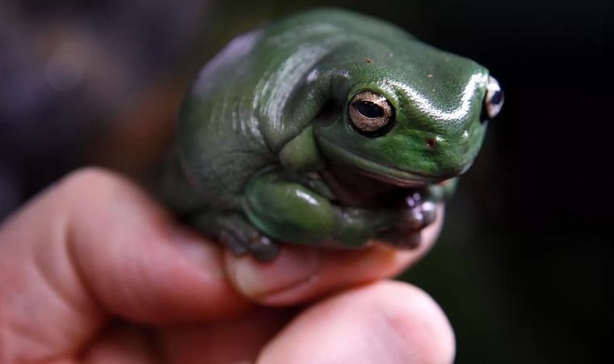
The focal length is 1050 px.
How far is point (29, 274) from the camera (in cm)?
15.8
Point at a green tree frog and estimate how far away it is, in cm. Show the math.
Position in the image: (325, 135)
Opposite edges: (166, 171), (500, 94)
Size in pixels = √((500 − 166)² + (171 − 94)²) = 343 px
Physical size ≈ 4.2 cm
Depth = focal length × physical size / size in pixels = 1050 × 4.2 / 343 = 12.9 cm
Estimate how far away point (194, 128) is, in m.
0.134
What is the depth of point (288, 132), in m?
0.125
